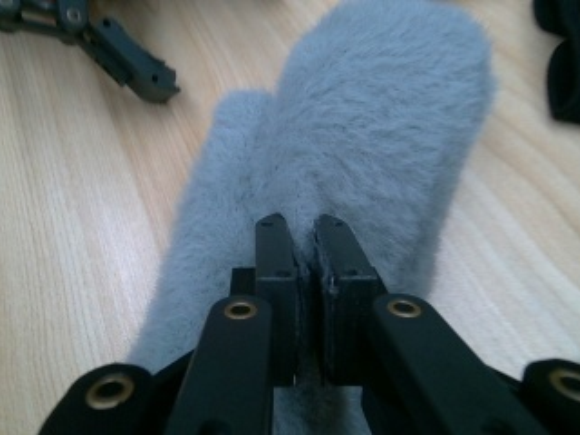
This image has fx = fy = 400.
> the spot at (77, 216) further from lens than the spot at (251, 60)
No
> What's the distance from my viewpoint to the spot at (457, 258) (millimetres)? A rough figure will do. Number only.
149
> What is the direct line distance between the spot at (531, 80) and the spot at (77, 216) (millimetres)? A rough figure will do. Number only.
209
